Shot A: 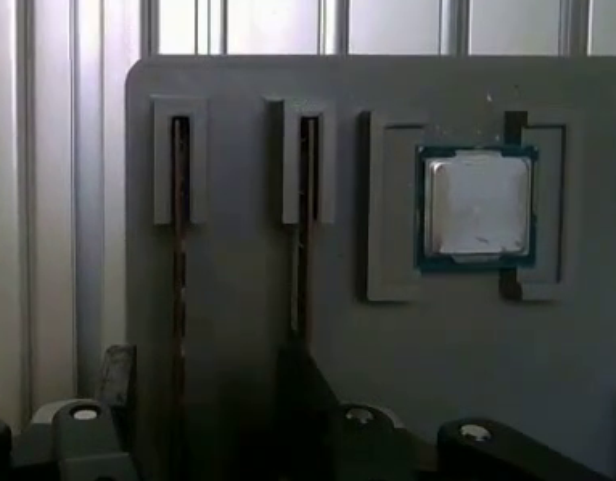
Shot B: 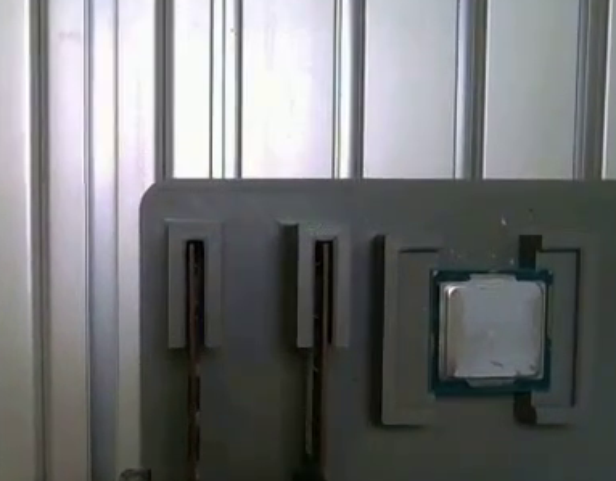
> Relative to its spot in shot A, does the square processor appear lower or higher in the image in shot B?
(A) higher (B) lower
B
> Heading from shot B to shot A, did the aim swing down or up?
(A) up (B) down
B
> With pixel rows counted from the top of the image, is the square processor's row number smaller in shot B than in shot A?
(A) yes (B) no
B
